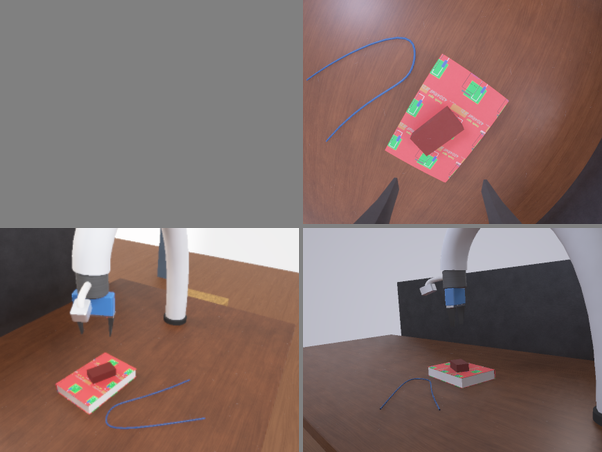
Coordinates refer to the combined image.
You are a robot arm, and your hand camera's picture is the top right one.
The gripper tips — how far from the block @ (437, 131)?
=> about 10.9 cm
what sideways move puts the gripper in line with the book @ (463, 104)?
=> right 3.3 cm
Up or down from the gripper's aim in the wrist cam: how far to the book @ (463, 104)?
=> up 3.7 cm
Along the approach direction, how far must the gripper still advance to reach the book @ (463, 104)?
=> about 13.2 cm
